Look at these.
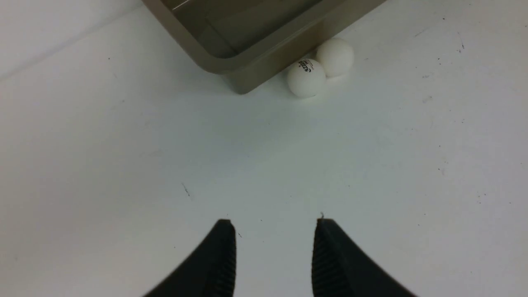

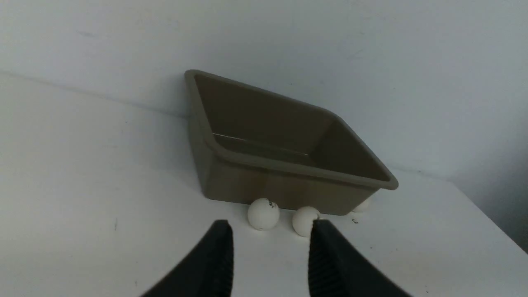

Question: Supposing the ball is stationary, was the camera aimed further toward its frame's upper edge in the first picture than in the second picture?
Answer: no

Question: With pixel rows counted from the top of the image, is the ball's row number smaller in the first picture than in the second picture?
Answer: yes

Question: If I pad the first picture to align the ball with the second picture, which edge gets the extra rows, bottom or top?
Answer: top

